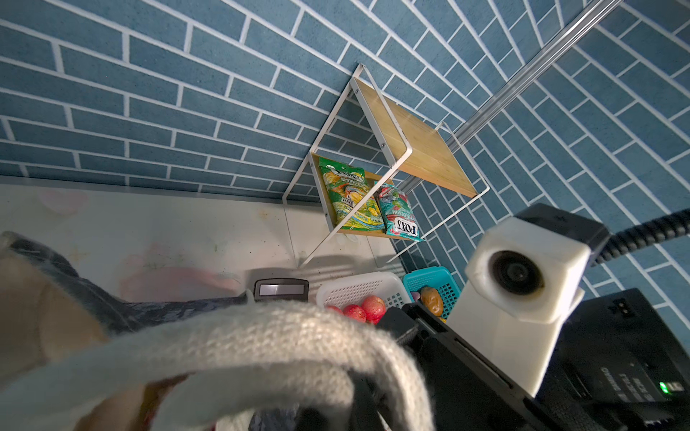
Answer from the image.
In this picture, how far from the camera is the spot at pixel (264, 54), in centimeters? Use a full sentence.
Seen from the camera, the spot at pixel (264, 54) lies at a depth of 37.2 centimeters.

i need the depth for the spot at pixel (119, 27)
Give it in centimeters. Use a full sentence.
The depth of the spot at pixel (119, 27) is 29.3 centimeters.

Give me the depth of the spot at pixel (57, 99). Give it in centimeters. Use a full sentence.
In this image, the depth of the spot at pixel (57, 99) is roughly 32.7 centimeters.

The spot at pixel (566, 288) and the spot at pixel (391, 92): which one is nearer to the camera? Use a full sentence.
In this photo, of the spot at pixel (566, 288) and the spot at pixel (391, 92), the one closer to the camera is the spot at pixel (566, 288).

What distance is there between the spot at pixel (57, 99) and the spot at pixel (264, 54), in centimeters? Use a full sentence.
The spot at pixel (57, 99) and the spot at pixel (264, 54) sit about 28.2 centimeters from each other.

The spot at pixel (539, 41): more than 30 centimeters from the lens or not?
yes

